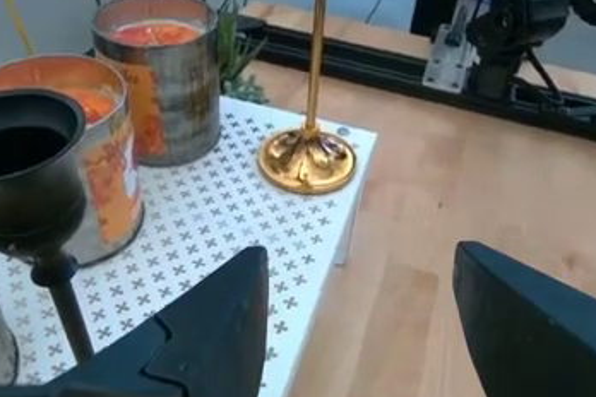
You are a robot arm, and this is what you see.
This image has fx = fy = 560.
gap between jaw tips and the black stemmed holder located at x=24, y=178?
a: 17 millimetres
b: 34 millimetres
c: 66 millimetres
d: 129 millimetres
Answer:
c
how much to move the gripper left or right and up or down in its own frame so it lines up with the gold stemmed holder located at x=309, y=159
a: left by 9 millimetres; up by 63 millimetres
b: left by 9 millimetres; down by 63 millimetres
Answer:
b
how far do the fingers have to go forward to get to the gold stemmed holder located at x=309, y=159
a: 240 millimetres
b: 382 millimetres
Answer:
a
